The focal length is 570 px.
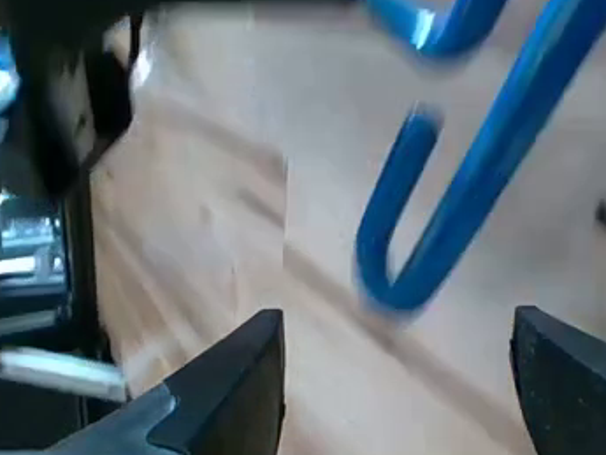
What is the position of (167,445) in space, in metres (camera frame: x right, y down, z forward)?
(-0.014, 0.023, 0.060)

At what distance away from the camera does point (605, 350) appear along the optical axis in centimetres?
8.1

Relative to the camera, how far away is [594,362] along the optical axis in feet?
0.25

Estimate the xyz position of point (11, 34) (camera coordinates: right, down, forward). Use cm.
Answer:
(-6.8, -4.5, 13.9)

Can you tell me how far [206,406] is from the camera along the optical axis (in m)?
0.07

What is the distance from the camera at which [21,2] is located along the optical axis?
0.434 feet

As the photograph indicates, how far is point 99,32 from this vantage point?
0.14 m

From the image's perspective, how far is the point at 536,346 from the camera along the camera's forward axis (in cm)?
9.1

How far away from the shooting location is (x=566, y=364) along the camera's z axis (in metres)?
0.08

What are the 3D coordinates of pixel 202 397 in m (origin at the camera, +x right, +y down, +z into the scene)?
(-0.012, 0.021, 0.071)

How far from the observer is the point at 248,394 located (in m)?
0.08

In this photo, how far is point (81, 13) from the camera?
133 mm
